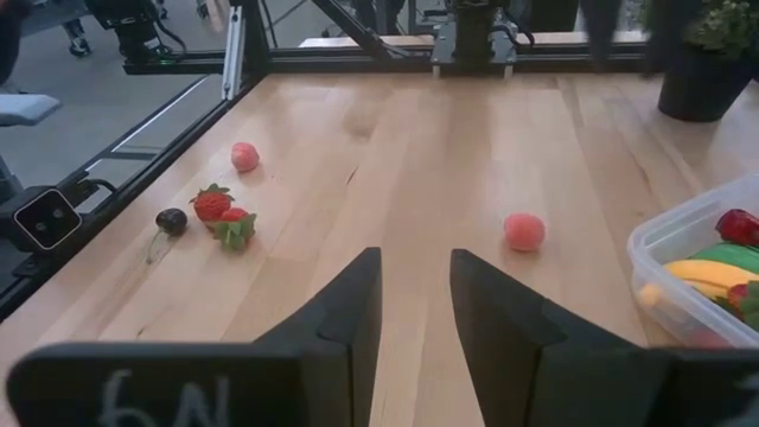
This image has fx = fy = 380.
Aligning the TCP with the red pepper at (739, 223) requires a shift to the right.
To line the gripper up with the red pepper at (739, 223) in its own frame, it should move 0.24m to the right and 0.04m down.
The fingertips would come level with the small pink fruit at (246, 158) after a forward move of 0.33m.
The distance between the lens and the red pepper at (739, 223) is 0.26m.
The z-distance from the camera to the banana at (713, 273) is 0.24m.
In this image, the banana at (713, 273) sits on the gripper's right.
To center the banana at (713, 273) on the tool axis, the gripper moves 0.20m to the right and 0.06m down.
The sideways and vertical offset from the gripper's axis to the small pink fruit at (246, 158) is 0.16m to the left and 0.04m down.
